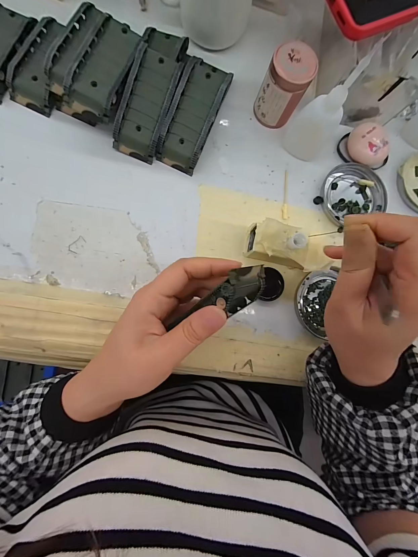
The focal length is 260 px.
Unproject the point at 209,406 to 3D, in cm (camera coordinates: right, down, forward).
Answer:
(0.1, 15.2, 30.6)

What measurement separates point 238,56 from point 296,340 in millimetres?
333

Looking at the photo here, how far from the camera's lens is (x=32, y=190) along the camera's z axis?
26.4 cm

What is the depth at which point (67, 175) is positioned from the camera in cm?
26.7

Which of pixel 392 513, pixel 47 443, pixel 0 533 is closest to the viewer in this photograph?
pixel 0 533

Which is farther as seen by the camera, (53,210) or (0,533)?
(53,210)

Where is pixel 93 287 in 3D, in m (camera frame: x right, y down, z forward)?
(-0.117, 0.009, 0.262)

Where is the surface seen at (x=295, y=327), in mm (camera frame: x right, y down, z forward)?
(96, 54, 284)

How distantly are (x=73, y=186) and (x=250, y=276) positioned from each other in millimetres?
211

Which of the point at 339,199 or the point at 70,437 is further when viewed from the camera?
the point at 339,199

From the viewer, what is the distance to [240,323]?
0.276 metres

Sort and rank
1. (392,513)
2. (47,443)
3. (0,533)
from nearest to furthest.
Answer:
1. (0,533)
2. (47,443)
3. (392,513)

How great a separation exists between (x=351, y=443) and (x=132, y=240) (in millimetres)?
276

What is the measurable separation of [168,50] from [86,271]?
9.68 inches

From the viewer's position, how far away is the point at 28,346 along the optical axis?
0.802 ft

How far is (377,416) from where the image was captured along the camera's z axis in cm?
19.2

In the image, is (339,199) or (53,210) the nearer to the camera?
(53,210)

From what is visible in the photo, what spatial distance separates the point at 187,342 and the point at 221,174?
0.200 meters

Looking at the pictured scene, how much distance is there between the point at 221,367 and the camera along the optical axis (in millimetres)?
270

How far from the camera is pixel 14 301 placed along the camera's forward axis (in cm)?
24.4

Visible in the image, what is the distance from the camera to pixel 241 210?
29.0 centimetres

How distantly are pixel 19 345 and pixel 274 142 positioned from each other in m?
0.345

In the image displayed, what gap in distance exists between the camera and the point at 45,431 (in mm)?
208
